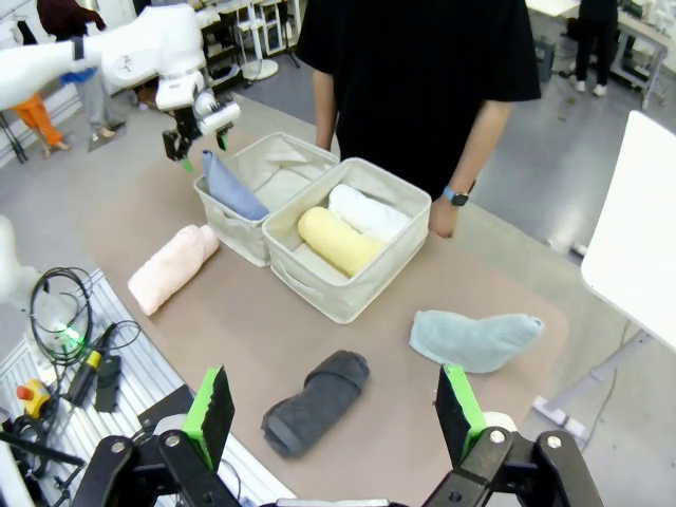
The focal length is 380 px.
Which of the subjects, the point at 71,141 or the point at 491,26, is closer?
the point at 491,26

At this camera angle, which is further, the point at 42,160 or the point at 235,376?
the point at 42,160

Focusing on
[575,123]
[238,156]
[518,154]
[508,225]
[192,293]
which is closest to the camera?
[192,293]

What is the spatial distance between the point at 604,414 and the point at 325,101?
1747mm

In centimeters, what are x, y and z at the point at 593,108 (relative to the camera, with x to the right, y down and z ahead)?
(242.4, -146.5, 286.3)

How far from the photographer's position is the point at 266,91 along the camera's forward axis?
302.5 cm

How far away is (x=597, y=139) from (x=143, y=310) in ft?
10.980

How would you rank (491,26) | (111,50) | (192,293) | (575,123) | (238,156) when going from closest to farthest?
(111,50) → (491,26) → (192,293) → (238,156) → (575,123)

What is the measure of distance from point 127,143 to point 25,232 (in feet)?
3.642

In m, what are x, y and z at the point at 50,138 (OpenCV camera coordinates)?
(-2.626, -1.127, 2.662)

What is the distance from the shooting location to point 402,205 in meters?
0.807

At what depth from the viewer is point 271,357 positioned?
0.695 m

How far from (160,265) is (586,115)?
11.730 feet

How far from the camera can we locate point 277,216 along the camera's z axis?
73.9cm

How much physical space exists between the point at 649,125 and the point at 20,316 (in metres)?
3.513

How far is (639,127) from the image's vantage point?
1176 mm

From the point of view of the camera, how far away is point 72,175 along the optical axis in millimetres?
2556

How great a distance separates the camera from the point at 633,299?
0.733m

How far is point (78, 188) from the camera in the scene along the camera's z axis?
243.8 centimetres

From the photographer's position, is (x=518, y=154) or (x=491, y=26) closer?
(x=491, y=26)

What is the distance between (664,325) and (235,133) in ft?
4.403

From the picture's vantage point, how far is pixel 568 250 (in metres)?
1.942

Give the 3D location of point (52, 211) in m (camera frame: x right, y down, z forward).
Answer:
(-2.161, -0.383, 2.314)
